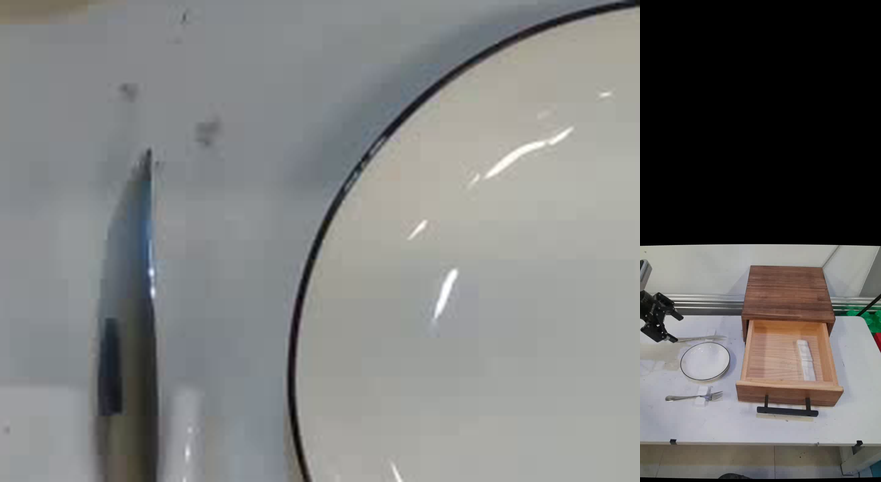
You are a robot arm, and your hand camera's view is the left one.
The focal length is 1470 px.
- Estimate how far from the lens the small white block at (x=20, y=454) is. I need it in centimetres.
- Around 37.9 cm
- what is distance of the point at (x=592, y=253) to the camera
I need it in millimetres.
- Around 374 mm
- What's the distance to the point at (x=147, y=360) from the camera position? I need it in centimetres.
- Around 38.9 cm
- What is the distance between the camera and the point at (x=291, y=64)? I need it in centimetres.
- Around 41.2 cm
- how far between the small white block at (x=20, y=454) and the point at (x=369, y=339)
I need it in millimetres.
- Around 95 mm
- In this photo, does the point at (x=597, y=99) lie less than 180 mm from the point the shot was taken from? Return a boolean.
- False
